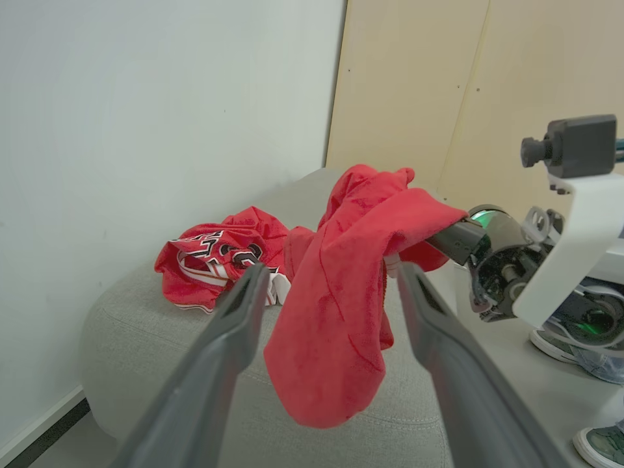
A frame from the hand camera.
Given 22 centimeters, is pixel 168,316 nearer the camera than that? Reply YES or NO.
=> NO
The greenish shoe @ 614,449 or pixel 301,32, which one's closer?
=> Of pixel 301,32 and the greenish shoe @ 614,449, the lower depth value goes to the greenish shoe @ 614,449.
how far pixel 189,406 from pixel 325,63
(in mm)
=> The distance from pixel 189,406 to pixel 325,63 is 1539 millimeters.
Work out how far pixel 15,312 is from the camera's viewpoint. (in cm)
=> Measured from the camera, pixel 15,312 is 47.4 centimeters away.
